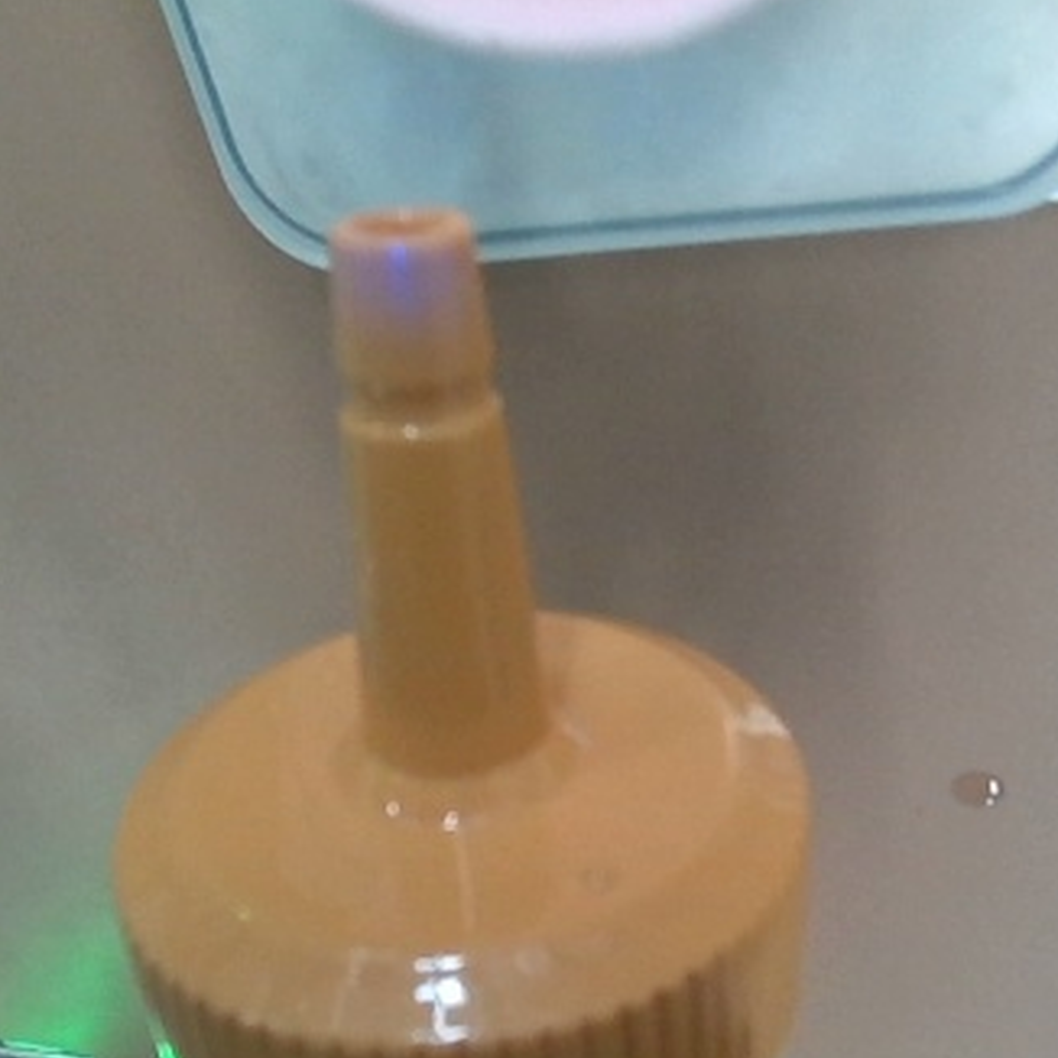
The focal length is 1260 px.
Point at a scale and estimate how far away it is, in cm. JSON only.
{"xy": [933, 79], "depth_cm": 17.9}
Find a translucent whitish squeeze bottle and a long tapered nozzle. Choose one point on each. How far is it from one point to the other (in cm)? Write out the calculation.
Translucent whitish squeeze bottle: at (459, 884), depth ~ 7.8 cm
Long tapered nozzle: at (452, 666), depth ~ 7.9 cm
Offset in the image plane ~ 1.3 cm
Depth offset = 7.9 - 7.8 = 0.1 cm
Distance = sqrt(offset in the image plane**2 + depth offset**2) = sqrt(1.3**2 + 0.1**2) = 1.3 cm
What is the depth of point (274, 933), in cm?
7.6
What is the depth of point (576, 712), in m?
0.089
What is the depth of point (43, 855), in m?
0.437
